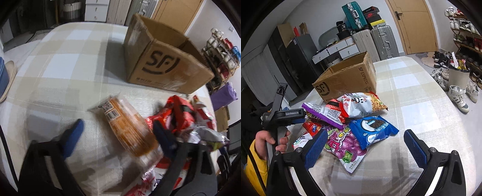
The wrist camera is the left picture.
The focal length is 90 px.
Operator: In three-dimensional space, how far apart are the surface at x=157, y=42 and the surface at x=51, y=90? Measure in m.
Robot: 0.198
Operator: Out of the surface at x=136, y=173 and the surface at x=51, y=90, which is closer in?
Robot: surface at x=136, y=173
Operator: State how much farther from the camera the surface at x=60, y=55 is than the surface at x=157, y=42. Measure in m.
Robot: 0.087
